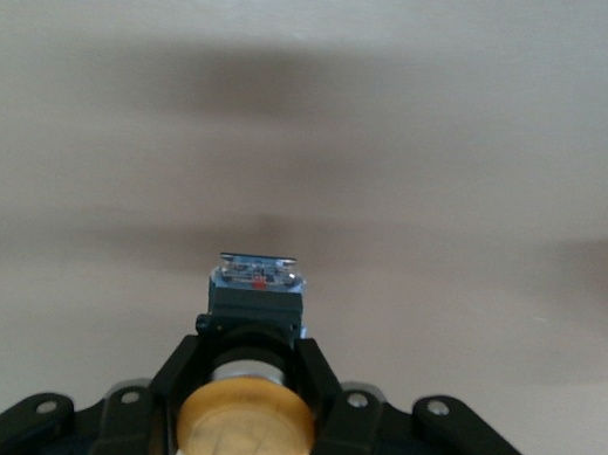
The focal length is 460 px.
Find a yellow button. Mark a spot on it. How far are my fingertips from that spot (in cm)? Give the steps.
Where the fingertips would meet: pixel (253, 363), depth ≈ 16.4 cm
Yellow button: pixel (245, 427), depth ≈ 11.5 cm
Forward = object depth - fingertip depth = 11.5 - 16.4 = -4.9 cm
Right of the fingertips ≈ 0.1 cm
Down from the fingertips ≈ -0.1 cm
Distance = √(forward² + right² + down²) = √((-4.9)² + 0.1² + (-0.1)²) = 4.9 cm
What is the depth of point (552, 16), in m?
0.23
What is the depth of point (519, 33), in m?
0.23
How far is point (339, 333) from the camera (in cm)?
28.9
